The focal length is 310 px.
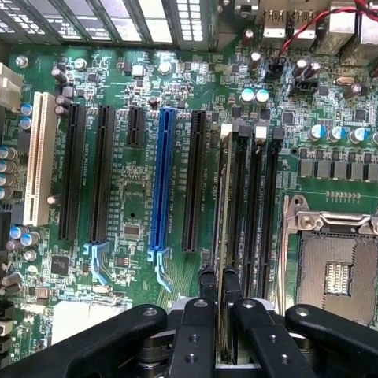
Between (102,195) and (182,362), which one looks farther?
(102,195)

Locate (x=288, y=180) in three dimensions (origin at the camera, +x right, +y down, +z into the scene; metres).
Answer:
(0.064, -0.005, 0.199)

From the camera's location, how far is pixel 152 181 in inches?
8.14

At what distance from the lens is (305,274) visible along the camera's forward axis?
0.639ft

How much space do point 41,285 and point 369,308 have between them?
215 mm

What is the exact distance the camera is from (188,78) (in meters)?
0.21

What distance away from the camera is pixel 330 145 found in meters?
0.20

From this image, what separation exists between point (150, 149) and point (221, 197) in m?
0.06

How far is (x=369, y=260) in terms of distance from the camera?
0.19 m

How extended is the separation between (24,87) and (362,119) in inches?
8.94

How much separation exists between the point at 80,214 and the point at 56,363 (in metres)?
0.14

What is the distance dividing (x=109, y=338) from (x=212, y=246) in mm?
119

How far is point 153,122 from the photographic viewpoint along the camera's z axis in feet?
0.68

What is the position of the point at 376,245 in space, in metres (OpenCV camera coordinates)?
(0.118, 0.036, 0.192)

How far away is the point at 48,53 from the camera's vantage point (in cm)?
21.4

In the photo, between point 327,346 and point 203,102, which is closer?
point 327,346

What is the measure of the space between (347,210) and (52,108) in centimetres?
20.2

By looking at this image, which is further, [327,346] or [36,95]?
[36,95]

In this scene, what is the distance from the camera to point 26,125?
8.06 inches

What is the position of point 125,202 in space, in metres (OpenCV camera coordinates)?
(-0.042, 0.009, 0.207)

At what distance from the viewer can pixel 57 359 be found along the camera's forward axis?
78mm
